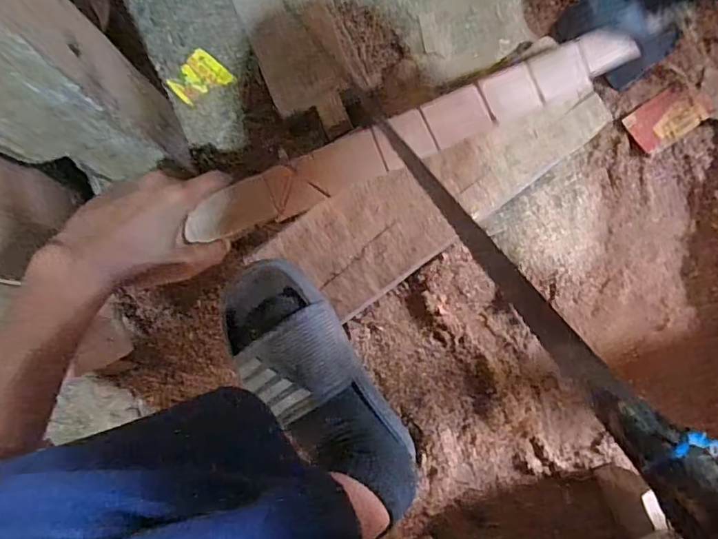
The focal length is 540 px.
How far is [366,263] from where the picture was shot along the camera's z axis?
544 millimetres

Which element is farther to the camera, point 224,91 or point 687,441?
point 224,91

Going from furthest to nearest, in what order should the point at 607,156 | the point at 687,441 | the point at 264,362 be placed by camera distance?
the point at 607,156 > the point at 264,362 > the point at 687,441

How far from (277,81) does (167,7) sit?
0.554ft

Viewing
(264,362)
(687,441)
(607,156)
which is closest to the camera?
(687,441)

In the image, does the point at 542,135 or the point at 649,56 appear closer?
the point at 542,135

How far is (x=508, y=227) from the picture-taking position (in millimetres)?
590

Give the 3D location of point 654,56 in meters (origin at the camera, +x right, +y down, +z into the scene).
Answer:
(0.335, -0.241, 0.611)

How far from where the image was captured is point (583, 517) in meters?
0.545

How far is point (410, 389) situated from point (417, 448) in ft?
0.193

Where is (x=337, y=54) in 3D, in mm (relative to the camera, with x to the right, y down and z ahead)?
(-23, -233, 585)

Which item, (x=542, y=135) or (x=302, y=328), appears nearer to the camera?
(x=302, y=328)

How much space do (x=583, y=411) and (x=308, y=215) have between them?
357 mm

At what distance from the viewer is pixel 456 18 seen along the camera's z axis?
632 mm

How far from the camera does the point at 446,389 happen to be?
0.568 metres

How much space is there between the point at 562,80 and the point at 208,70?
0.384 meters

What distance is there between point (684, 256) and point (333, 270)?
1.236ft

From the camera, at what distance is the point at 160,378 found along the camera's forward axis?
0.584 metres

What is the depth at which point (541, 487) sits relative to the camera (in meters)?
0.556

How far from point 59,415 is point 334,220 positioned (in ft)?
1.193

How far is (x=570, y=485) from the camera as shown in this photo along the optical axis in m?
0.553

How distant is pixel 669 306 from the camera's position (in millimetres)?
573

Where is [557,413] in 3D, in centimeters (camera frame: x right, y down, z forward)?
(21.1, 15.3, 57.1)
